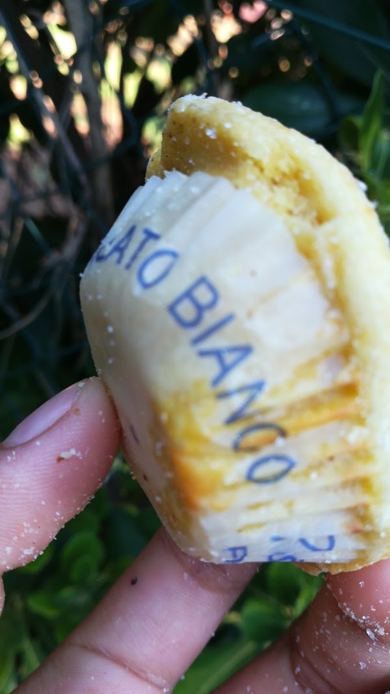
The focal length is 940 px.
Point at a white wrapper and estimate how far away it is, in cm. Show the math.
Position in the image: (228, 374)
Endpoints: (153, 177), (295, 560)
Apparent size = sqrt((295 - 153)**2 + (560 - 177)**2) = 408 px
True size ~ 5.3 cm
Depth = focal length * true size / apparent size = 940 * 5.3 / 408 = 12.2 cm
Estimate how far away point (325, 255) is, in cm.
11.9
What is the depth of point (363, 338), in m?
0.118
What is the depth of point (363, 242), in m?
0.120
